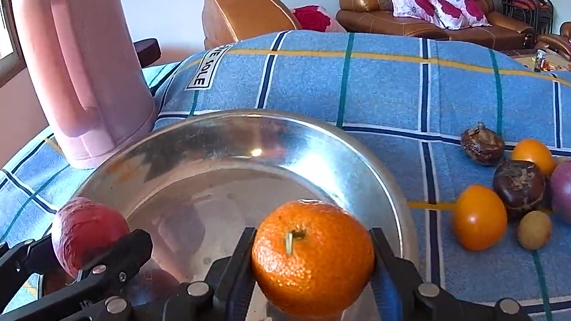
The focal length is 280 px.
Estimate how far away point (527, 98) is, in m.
0.217
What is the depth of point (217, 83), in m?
0.281
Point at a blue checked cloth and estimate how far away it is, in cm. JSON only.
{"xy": [399, 76], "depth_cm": 25.4}
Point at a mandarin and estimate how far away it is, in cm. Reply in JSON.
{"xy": [313, 264], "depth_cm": 8.5}
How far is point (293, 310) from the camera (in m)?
0.088
